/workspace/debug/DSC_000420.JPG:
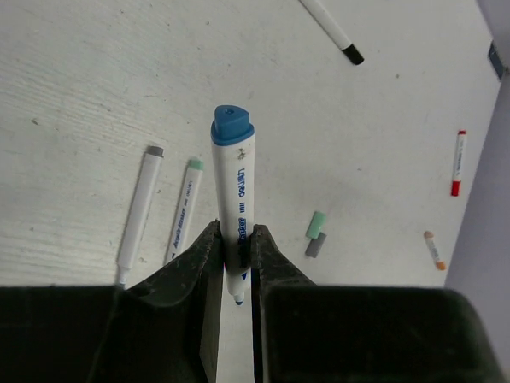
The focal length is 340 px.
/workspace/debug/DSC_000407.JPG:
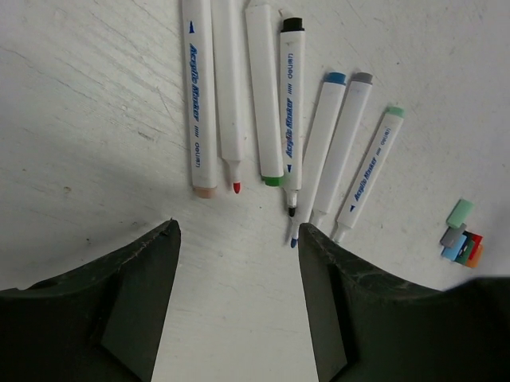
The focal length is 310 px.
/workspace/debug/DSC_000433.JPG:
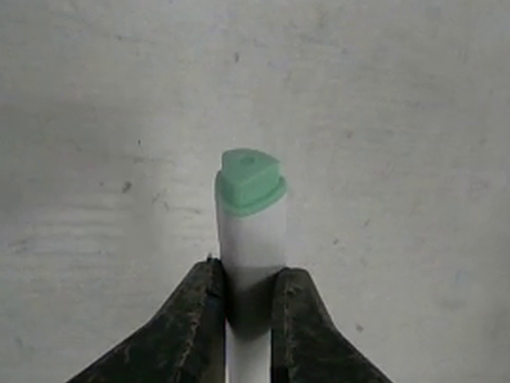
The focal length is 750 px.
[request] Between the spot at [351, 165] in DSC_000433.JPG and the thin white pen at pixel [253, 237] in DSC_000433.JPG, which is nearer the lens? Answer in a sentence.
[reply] Measured from the camera, the closer of the thin white pen at pixel [253, 237] in DSC_000433.JPG and the spot at [351, 165] in DSC_000433.JPG is the thin white pen at pixel [253, 237] in DSC_000433.JPG.
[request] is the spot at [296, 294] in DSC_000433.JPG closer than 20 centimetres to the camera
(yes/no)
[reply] Yes.
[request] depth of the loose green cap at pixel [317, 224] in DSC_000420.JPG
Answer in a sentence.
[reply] The image puts the loose green cap at pixel [317, 224] in DSC_000420.JPG at a depth of 38.2 centimetres.
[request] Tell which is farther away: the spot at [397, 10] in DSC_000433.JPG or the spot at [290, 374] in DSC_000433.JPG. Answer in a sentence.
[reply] For the spot at [397, 10] in DSC_000433.JPG versus the spot at [290, 374] in DSC_000433.JPG, the deeper object is the spot at [397, 10] in DSC_000433.JPG.
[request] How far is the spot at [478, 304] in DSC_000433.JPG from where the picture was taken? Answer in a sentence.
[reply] The spot at [478, 304] in DSC_000433.JPG is at a depth of 26.5 centimetres.
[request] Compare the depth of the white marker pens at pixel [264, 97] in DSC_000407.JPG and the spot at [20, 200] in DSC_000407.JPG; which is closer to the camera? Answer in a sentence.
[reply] Of the white marker pens at pixel [264, 97] in DSC_000407.JPG and the spot at [20, 200] in DSC_000407.JPG, the one in front from the camera's view is the spot at [20, 200] in DSC_000407.JPG.
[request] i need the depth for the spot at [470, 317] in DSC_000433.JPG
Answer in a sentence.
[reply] Relative to the camera, the spot at [470, 317] in DSC_000433.JPG sits at a depth of 26.6 centimetres.
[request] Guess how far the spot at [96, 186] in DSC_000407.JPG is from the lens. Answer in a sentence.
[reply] The spot at [96, 186] in DSC_000407.JPG appears at a camera distance of 14.0 centimetres.
